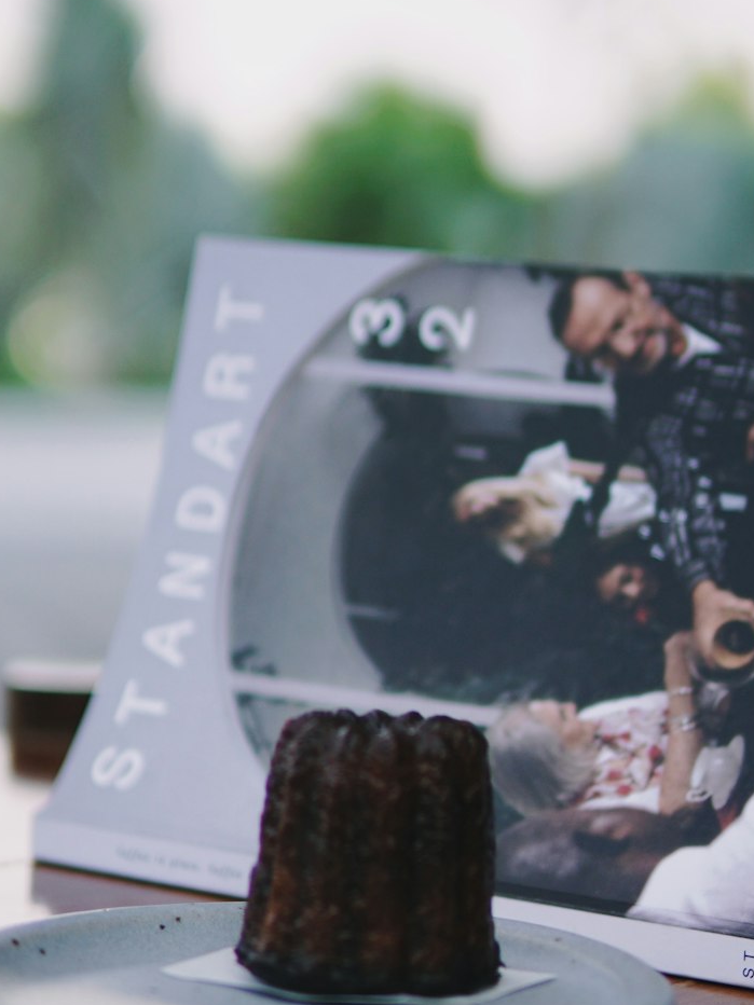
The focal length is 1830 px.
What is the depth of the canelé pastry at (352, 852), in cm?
53.8
